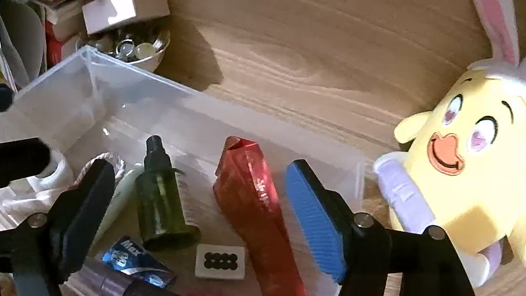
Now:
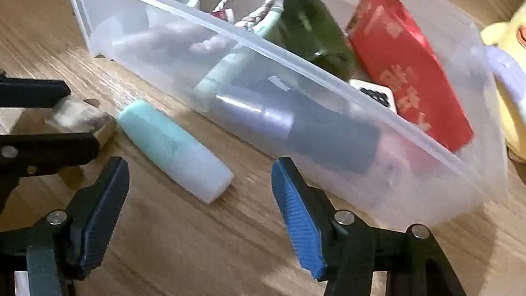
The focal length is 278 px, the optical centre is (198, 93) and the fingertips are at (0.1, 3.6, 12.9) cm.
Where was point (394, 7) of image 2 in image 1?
[250, 168]
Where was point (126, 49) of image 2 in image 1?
[10, 212]
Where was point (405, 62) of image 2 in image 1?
[257, 225]
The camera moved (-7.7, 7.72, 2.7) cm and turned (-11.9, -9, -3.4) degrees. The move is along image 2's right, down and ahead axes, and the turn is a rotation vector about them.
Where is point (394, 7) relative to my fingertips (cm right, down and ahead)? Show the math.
Same point in image 1: (250, 168)
Lens distortion: too large to triangulate
Depth ≈ 15.3 cm
Right of the camera ≈ 13.9 cm
Down from the camera ≈ -6.1 cm
From the fingertips = (right, down, depth) - fingertips = (13.9, -6.1, 15.3) - (0.1, 3.6, 12.9) = (13.8, -9.7, 2.4) cm
If I closed now, would that point be between the fingertips? no
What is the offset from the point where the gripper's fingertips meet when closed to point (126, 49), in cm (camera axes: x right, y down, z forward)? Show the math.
Same point in image 1: (10, 212)
Lens distortion: too large to triangulate
Depth ≈ 17.1 cm
Right of the camera ≈ -4.6 cm
Down from the camera ≈ -2.8 cm
From the fingertips = (right, down, depth) - fingertips = (-4.6, -2.8, 17.1) - (0.1, 3.6, 12.9) = (-4.7, -6.4, 4.2) cm
If I closed now, would that point be between the fingertips? no
